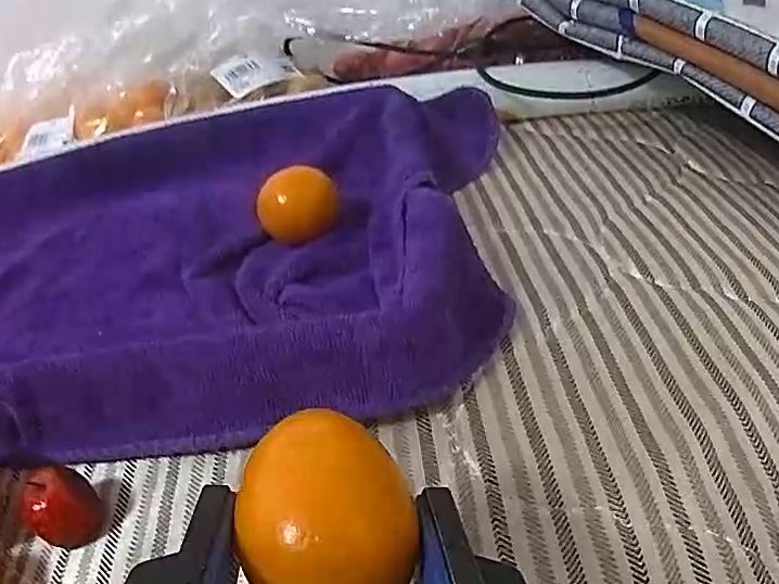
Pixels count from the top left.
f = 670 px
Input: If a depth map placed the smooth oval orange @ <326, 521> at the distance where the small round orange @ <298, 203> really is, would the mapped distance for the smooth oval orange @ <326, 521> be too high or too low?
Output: too high
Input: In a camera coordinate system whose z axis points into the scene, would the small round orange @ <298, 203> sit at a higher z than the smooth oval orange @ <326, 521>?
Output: yes
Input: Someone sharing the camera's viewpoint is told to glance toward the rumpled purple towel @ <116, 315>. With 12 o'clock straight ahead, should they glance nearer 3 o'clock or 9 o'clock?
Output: 9 o'clock
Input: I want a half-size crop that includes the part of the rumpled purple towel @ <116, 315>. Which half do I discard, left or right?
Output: right
